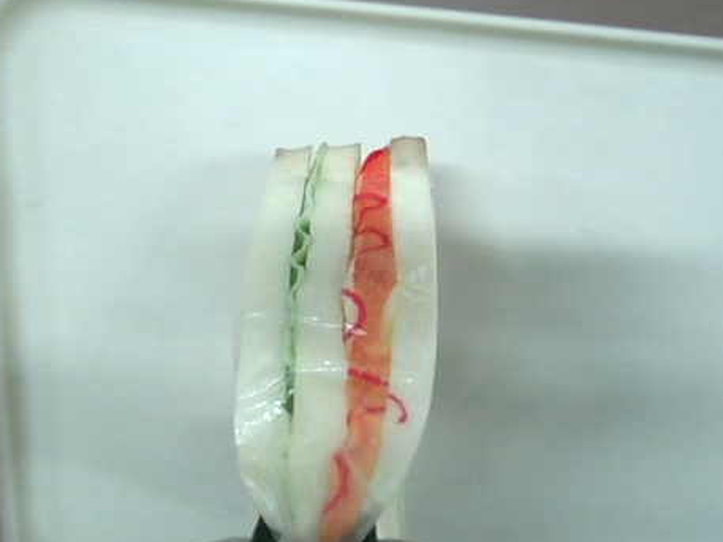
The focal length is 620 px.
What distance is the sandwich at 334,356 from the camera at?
0.131 meters
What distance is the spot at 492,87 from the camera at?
0.221 meters
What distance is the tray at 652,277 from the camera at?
0.230 meters
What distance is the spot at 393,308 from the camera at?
0.135 meters
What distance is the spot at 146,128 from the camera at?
0.233 meters
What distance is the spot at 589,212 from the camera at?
0.227 meters
